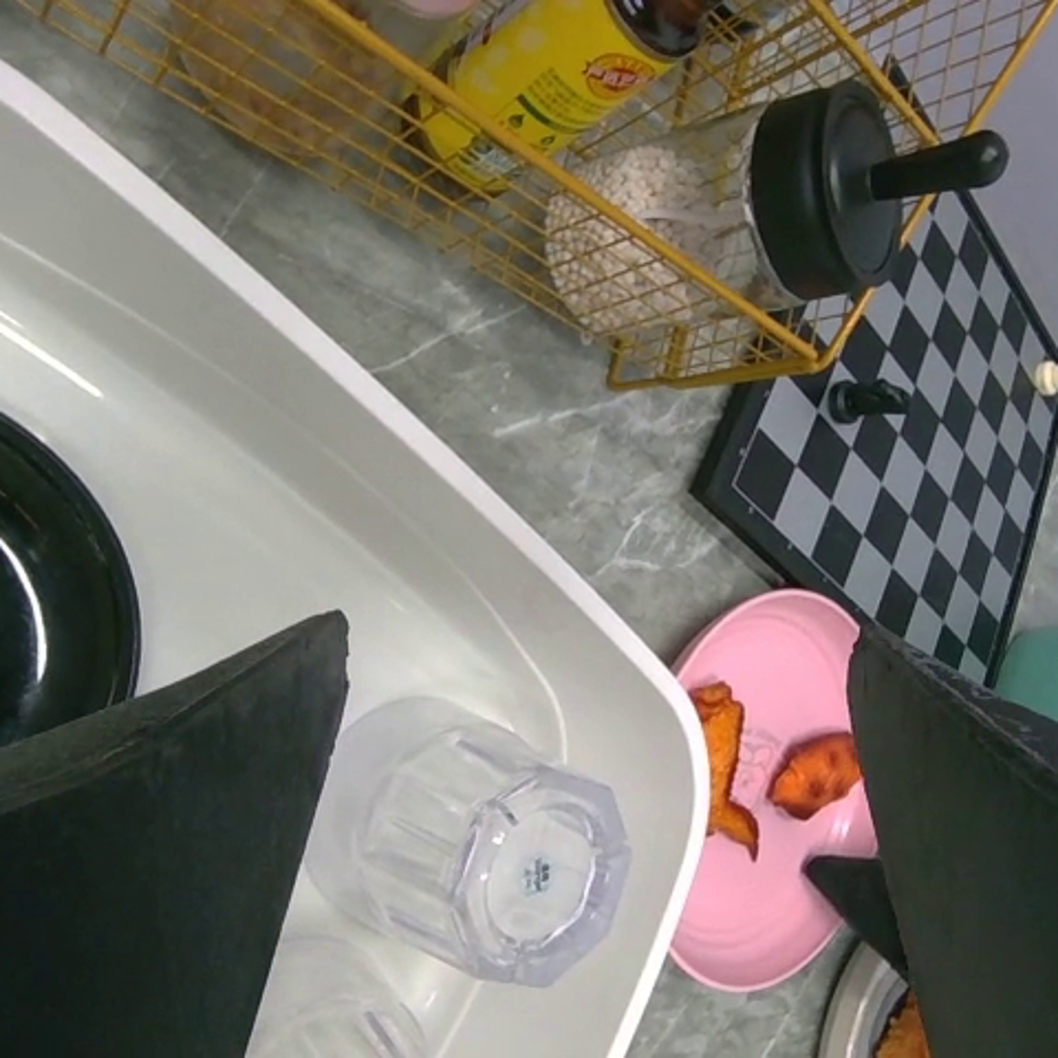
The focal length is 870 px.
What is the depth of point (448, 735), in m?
0.29
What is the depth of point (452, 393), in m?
0.34
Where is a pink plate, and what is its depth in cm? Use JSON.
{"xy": [752, 924], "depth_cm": 45.4}
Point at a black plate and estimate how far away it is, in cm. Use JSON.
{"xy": [31, 600], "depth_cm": 23.2}
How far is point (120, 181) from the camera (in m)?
0.19
